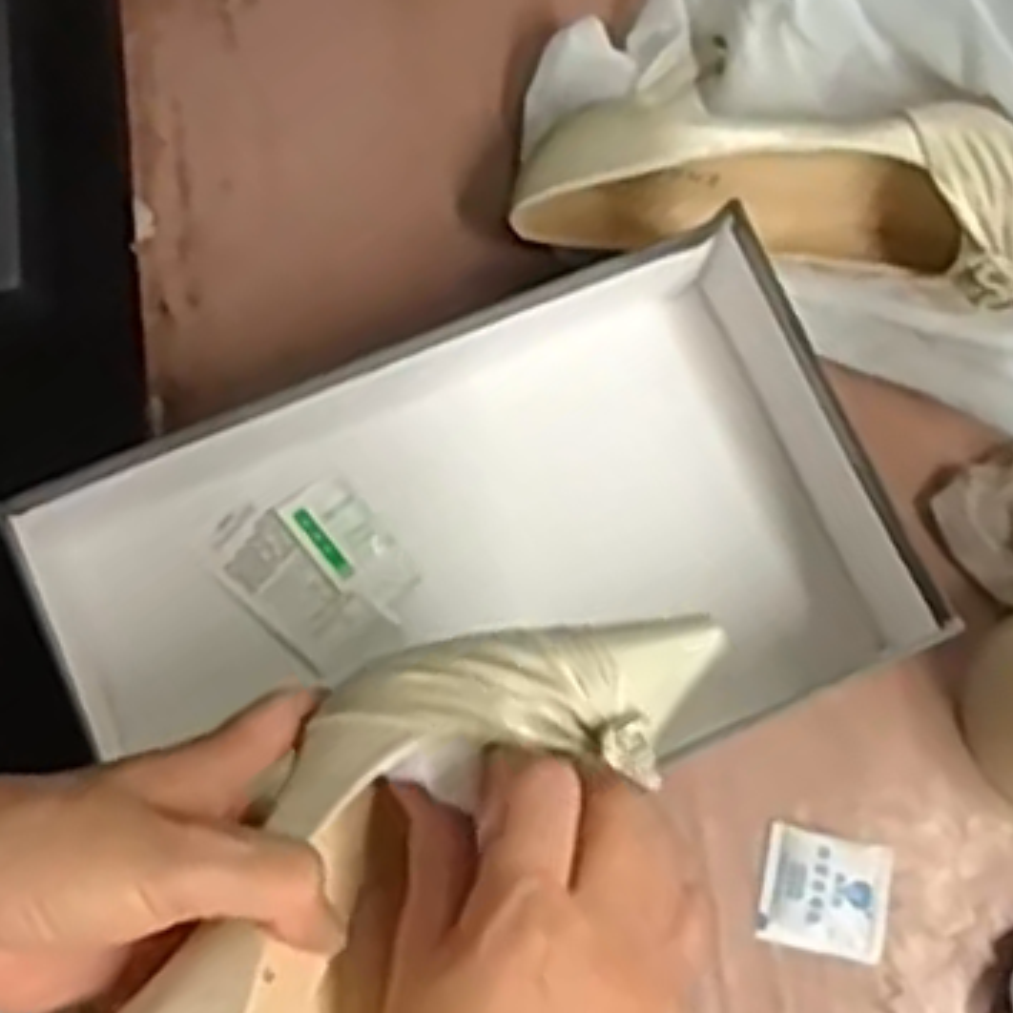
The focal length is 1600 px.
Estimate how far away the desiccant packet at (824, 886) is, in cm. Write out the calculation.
Opposite edges: (761, 881), (889, 909)
True size ≈ 5.0 cm
Size in pixels = √((889 − 761)² + (909 − 881)²) = 131 px
Distance = focal length × true size / size in pixels = 1600 × 5.0 / 131 = 61.1 cm
